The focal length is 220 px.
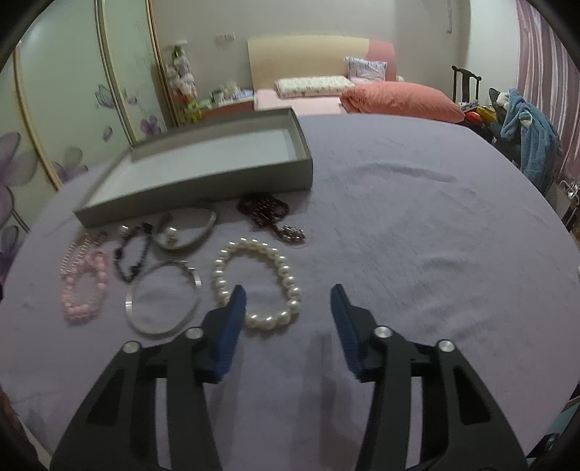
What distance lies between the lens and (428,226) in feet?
0.577

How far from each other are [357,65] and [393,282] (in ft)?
7.256

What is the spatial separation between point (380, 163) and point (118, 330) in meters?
0.323

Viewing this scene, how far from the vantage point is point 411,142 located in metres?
0.297

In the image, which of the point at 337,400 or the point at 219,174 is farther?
the point at 219,174

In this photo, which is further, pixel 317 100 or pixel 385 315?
pixel 317 100

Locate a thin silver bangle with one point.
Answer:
(129, 303)

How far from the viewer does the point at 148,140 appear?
332mm

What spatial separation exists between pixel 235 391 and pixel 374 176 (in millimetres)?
239

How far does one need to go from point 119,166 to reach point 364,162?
0.404 meters

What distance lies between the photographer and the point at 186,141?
339 millimetres

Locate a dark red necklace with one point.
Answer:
[263,210]

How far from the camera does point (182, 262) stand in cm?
16.9

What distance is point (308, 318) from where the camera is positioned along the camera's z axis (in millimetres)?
134

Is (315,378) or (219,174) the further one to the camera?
(219,174)

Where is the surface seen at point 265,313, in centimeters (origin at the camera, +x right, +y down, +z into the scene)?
(-1.5, 5.0, 13.8)

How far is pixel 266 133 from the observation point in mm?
331

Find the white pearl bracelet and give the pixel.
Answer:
(286, 272)

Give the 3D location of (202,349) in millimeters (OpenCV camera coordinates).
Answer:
(-32, 41, 70)

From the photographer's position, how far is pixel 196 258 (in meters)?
0.173
